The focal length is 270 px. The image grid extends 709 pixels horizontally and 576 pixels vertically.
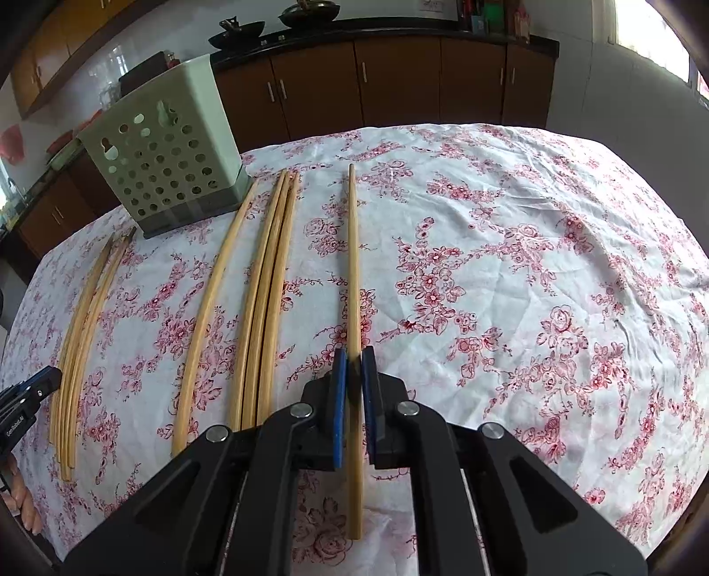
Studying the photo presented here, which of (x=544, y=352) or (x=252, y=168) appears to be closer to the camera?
(x=544, y=352)

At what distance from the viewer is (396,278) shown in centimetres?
15.8

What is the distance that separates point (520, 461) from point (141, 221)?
327mm

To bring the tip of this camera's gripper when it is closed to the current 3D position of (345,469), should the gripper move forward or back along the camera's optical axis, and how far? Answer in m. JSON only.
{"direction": "back", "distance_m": 0.029}

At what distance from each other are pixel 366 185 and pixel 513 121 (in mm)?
1585

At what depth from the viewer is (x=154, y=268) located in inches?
7.68

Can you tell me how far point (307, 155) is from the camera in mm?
270

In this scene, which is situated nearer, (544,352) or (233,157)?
(544,352)

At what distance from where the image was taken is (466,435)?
0.067 m

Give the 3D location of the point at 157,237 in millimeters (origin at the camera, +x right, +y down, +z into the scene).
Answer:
(-202, -51, 224)

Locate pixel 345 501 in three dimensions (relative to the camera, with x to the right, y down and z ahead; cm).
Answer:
(-0.3, 9.2, 9.1)

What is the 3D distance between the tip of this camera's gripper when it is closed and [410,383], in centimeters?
2.8

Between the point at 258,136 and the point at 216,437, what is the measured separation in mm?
1436

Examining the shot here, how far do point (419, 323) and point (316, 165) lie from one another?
0.196m

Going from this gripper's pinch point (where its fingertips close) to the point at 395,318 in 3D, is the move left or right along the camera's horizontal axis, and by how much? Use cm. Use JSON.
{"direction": "right", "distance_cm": 2.1}

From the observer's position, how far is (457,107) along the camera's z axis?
1.131 meters

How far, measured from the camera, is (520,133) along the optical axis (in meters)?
0.284

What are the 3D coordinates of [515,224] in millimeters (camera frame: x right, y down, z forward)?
(122, -48, 177)

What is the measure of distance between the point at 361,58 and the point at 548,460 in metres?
1.390

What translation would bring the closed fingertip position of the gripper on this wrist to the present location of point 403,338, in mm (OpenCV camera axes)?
(24, -11, 6)

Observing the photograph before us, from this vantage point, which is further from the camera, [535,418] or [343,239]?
[343,239]

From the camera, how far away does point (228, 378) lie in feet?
0.431

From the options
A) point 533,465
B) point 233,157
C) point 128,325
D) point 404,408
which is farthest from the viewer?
point 233,157

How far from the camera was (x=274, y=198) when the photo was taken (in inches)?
8.51

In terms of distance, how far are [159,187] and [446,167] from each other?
0.270m

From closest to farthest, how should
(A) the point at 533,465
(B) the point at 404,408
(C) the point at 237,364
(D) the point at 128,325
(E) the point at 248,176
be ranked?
(A) the point at 533,465
(B) the point at 404,408
(C) the point at 237,364
(D) the point at 128,325
(E) the point at 248,176

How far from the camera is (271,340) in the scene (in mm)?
140
